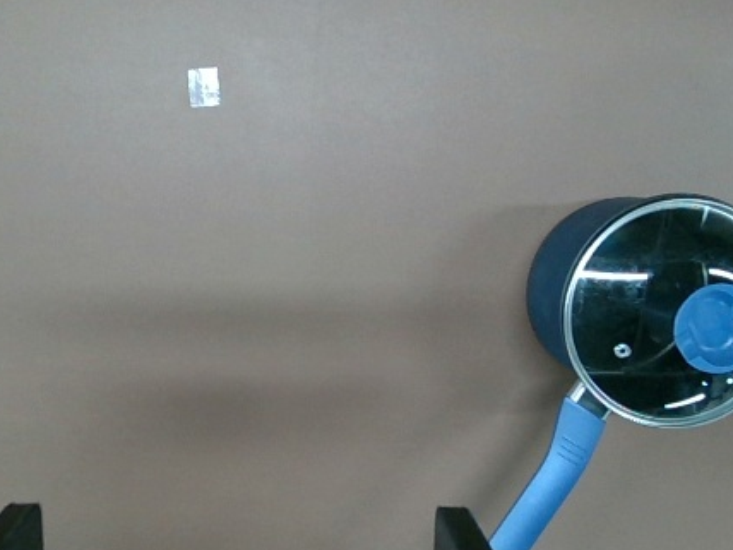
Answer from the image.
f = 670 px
* **hand lateral shift for the saucepan at (x=656, y=312):** 27.4 cm right
* **the saucepan at (x=656, y=312) offset from the gripper tips along pointing direction:** 30.4 cm
* **the saucepan at (x=656, y=312) vertical misalignment, end effector frame:** 0.4 cm up
